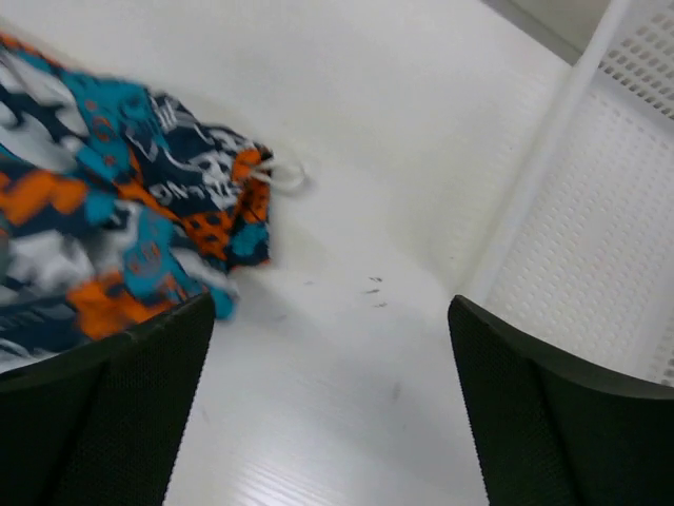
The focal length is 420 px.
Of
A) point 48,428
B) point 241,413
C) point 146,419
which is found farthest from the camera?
point 241,413

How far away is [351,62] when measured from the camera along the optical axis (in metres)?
0.37

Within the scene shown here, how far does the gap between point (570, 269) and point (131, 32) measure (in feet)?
1.44

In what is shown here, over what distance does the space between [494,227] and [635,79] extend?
7.56 inches

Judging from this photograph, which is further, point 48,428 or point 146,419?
point 146,419

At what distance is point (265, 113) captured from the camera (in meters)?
0.36

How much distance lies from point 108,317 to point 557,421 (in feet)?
0.92

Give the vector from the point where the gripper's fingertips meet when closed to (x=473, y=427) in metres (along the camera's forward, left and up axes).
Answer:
(-0.030, -0.044, -0.032)

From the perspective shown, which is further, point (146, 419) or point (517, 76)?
point (517, 76)

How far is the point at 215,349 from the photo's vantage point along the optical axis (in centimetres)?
34.1

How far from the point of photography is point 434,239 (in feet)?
1.22

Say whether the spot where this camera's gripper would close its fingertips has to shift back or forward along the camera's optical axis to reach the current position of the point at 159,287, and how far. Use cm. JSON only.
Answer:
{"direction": "forward", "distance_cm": 13.0}

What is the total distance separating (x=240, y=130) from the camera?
352mm

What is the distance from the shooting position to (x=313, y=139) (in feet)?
1.19

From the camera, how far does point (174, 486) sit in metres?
0.33

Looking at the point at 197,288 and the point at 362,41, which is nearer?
the point at 197,288

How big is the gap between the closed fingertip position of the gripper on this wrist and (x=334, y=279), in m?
0.21

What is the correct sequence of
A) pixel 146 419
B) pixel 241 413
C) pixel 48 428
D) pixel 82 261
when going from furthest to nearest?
1. pixel 241 413
2. pixel 82 261
3. pixel 146 419
4. pixel 48 428

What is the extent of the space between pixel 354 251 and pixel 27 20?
31.5 cm

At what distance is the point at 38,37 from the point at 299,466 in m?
0.41

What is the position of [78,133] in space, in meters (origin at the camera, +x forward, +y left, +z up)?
(0.282, 0.179, 0.081)

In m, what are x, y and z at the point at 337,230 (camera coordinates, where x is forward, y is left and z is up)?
(0.361, 0.003, 0.018)

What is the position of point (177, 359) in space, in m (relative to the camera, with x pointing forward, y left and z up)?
(0.118, 0.047, -0.031)

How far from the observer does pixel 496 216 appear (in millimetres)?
378

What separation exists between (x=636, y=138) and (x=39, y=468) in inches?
19.87

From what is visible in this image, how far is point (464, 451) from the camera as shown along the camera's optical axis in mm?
369

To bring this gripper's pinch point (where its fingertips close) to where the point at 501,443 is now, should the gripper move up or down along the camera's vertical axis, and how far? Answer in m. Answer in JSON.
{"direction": "down", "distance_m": 0.026}
